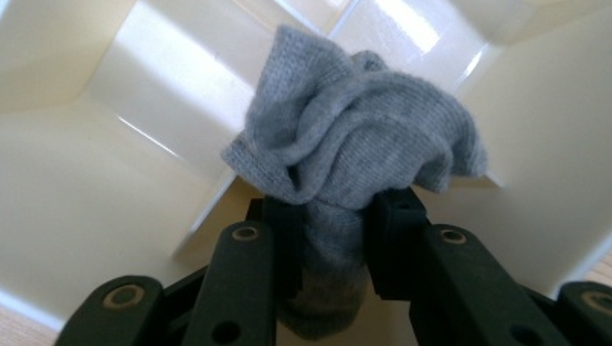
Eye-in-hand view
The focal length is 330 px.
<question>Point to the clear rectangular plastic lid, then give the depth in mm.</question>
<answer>I can't answer that: there isn't a clear rectangular plastic lid in the photo.</answer>
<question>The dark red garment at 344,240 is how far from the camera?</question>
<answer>No dark red garment in view, so I can't say.</answer>
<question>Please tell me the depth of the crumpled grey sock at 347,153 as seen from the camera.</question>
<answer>75 millimeters</answer>
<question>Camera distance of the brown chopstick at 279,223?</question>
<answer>I can't answer that: there isn't a brown chopstick in the photo.</answer>
